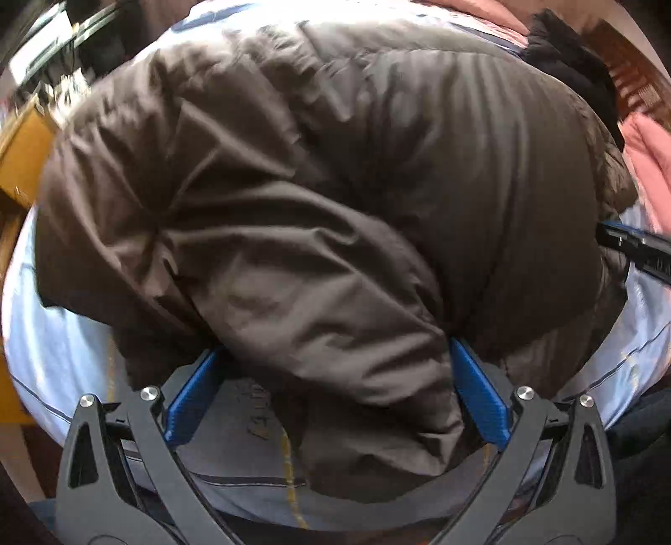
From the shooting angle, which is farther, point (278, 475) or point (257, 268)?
point (278, 475)

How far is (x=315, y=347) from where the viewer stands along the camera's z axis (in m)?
0.076

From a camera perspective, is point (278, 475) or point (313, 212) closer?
point (313, 212)

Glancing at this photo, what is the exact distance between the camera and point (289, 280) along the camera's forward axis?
81mm

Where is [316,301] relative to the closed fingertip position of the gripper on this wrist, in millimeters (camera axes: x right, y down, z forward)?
(-5, -24, -52)

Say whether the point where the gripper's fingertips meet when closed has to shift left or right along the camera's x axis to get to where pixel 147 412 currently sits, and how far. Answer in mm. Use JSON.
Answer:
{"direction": "left", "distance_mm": 55}

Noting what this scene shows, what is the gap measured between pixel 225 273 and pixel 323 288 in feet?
0.117

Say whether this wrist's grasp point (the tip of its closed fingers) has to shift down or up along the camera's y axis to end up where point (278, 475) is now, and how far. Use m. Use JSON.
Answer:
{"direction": "down", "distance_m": 0.106}

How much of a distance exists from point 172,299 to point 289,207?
5.7cm

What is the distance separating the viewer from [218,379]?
94mm

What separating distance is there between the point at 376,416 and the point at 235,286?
69 millimetres

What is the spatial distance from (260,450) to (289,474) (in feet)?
0.084

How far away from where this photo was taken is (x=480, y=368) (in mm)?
81

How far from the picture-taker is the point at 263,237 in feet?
0.262

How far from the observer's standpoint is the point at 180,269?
0.086m

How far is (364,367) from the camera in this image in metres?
0.074

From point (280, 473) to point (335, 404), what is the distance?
10.7 cm

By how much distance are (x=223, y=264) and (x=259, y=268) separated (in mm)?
15

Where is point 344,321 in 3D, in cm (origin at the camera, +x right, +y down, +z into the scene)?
(0.3, 1.7, 7.7)

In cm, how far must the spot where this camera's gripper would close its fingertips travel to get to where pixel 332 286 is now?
5.9

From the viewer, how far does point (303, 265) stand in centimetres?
8.1

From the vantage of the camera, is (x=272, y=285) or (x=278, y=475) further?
(x=278, y=475)

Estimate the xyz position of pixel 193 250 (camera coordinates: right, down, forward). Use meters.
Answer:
(-0.052, -0.006, 0.083)

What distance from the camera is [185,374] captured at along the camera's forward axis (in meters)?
0.077

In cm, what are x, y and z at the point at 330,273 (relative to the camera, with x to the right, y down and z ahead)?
(-0.2, 0.2, 8.0)
